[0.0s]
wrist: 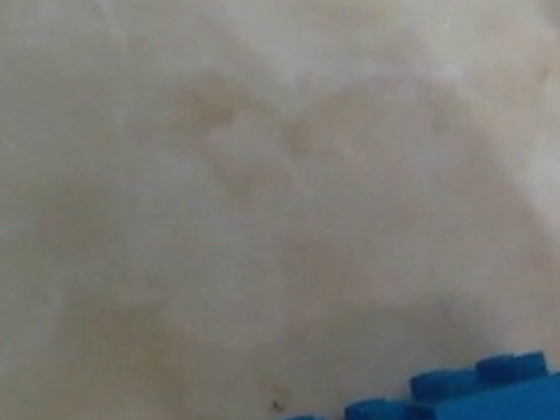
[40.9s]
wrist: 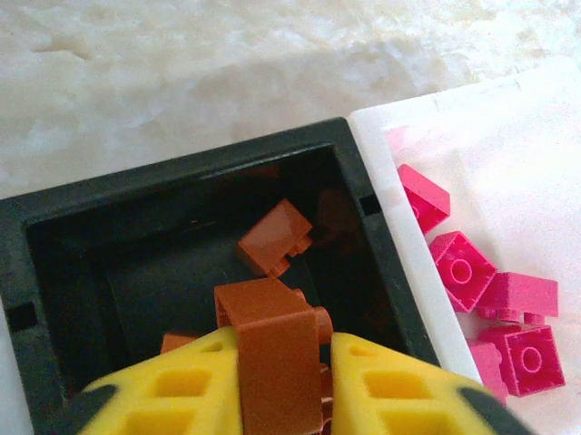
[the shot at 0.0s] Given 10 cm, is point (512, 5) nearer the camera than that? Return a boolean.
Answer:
false
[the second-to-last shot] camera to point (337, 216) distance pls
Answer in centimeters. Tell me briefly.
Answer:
Roughly 19.1 cm from the viewpoint.
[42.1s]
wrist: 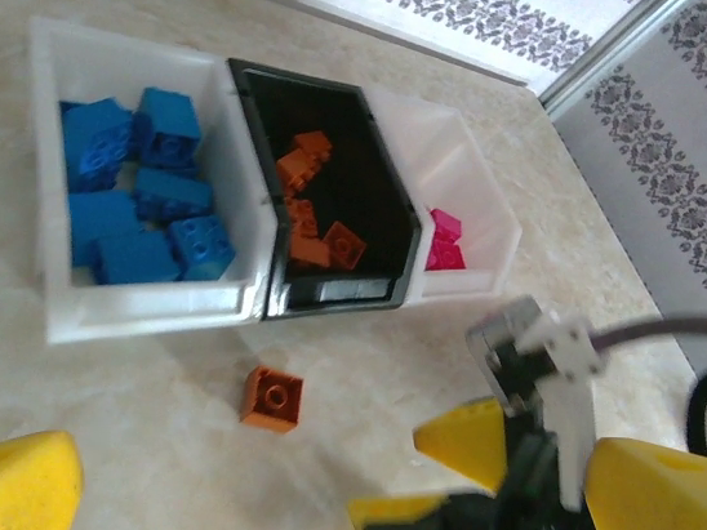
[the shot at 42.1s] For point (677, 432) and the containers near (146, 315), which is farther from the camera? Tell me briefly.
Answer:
Probably point (677, 432).
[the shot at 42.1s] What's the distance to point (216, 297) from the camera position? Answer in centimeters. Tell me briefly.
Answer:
Looks like 29.6 cm.
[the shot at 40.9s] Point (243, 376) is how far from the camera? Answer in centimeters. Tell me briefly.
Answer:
Estimated at 8.0 cm.
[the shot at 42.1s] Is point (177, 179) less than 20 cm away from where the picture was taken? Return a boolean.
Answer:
false
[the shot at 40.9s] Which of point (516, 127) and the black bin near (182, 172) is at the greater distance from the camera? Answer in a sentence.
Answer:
Point (516, 127) is more distant.
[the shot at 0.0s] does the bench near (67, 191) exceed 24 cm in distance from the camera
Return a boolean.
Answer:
false
